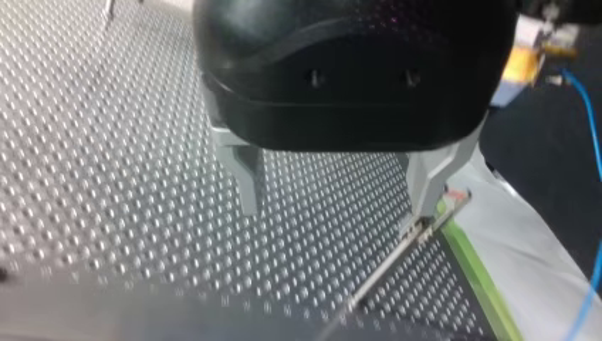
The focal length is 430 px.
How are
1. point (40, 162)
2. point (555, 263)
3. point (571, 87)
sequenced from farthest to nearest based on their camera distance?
point (571, 87)
point (555, 263)
point (40, 162)

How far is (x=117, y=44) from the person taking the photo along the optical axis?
0.63 meters

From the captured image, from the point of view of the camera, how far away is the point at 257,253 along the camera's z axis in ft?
1.44

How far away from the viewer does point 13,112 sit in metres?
0.43

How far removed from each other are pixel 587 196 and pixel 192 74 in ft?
2.56

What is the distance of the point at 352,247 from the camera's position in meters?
0.52

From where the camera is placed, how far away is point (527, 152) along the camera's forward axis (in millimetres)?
980

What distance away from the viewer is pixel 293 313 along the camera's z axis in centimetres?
40.1

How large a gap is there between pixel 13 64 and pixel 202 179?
253mm

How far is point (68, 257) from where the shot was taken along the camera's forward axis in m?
0.34

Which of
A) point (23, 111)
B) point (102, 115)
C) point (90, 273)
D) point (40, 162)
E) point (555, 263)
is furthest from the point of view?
point (555, 263)

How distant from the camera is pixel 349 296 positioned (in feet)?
1.48

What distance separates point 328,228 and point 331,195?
7.0cm

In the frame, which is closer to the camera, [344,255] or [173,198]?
[173,198]

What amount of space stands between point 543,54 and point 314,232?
0.944 feet

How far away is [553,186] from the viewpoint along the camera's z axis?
0.92 meters

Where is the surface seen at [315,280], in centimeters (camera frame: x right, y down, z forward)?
(1.0, 10.1, 44.9)

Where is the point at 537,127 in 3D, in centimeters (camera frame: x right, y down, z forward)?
(51.8, -12.7, 97.0)

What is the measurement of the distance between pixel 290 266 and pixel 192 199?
0.12 m

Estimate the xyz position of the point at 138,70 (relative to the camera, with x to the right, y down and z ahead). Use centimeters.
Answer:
(-23.3, -15.8, 60.1)

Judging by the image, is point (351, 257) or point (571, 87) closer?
point (351, 257)

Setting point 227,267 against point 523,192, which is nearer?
point 227,267

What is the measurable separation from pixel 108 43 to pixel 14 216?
0.36 metres
